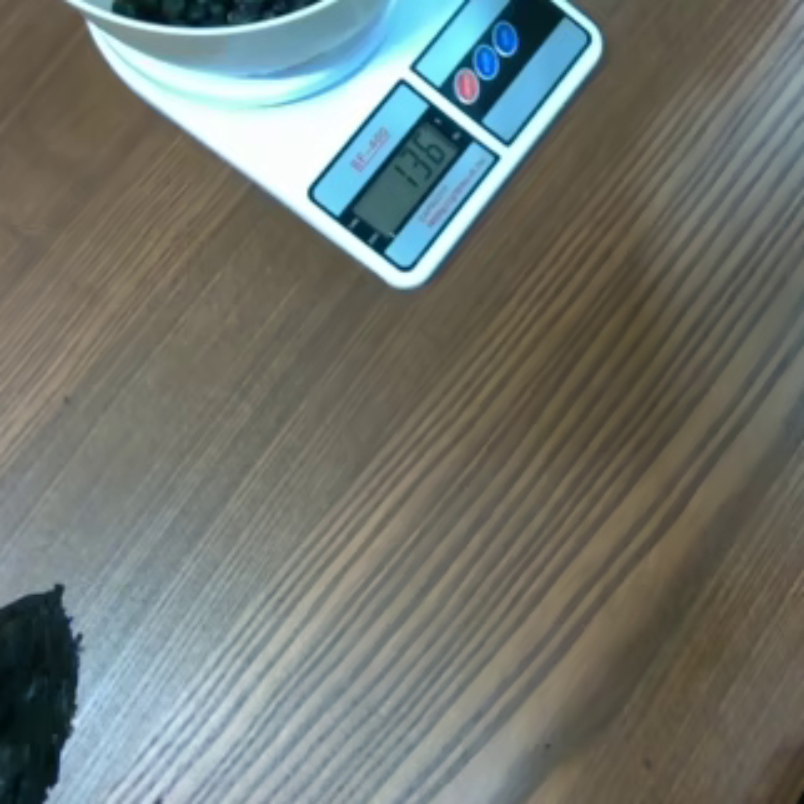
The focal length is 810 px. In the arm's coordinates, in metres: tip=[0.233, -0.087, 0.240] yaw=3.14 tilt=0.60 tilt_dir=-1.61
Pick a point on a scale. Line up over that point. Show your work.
Scale: at (385, 133)
Where the gripper would land: (452, 523)
Error right in the image ~ -0.030 m
Error up in the image ~ 0.163 m
Image right, in the arm's axes = (cos(yaw), sin(yaw)) = (cos(3.14), sin(3.14)) = (-1.000, 0.002)
Image up, in the arm's axes = (-sin(yaw), cos(yaw)) = (-0.002, -1.000)
Move = error right * image right + error up * image up = -0.030 * (-1.000, 0.002) + 0.163 * (-0.002, -1.000) = (0.030, -0.163) m
Target = tip + move = (0.233, -0.087) + (0.030, -0.163) = (0.263, -0.250) m
Length of the move = sqrt(0.030**2 + (-0.163)**2) = 0.166 m
Lined up before the move (within 0.02 m)? 0.166 >= 0.02, so no
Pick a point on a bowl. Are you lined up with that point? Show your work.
Bowl: at (230, 51)
Where the gripper would land: (452, 523)
Error right in the image ~ -0.078 m
Error up in the image ~ 0.164 m
Image right, in the arm's axes = (cos(yaw), sin(yaw)) = (cos(3.14), sin(3.14)) = (-1.000, 0.002)
Image up, in the arm's axes = (-sin(yaw), cos(yaw)) = (-0.002, -1.000)
Move = error right * image right + error up * image up = -0.078 * (-1.000, 0.002) + 0.164 * (-0.002, -1.000) = (0.078, -0.164) m
Target = tip + move = (0.233, -0.087) + (0.078, -0.164) = (0.311, -0.251) m
Length of the move = sqrt(0.078**2 + (-0.164)**2) = 0.182 m
Lined up (within 0.02 m)? 0.182 >= 0.02, so no
